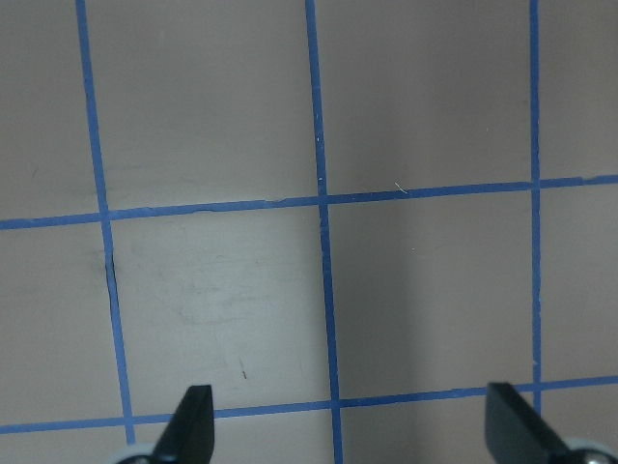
1. depth from camera for the surface at <51, 191>
[inches]
19.2
2. Compute the norm of the vector from the surface at <186, 124> to the surface at <469, 135>. [inches]
12.3
3. Is the surface at <296, 223> less than 33 inches away from where the picture was taken? Reply YES or NO.
YES
4. Camera-to-surface at <261, 186> range in inches?
19.5
5. What's the spatial distance between the surface at <46, 19> and the surface at <599, 19> in inches?
23.5
6. How long would a straight line from the surface at <51, 191> to the surface at <296, 223> be in inches?
10.6
7. Taking 10 inches as the threshold, is the surface at <186, 124> beyond it from the camera? Reply YES or NO.
YES
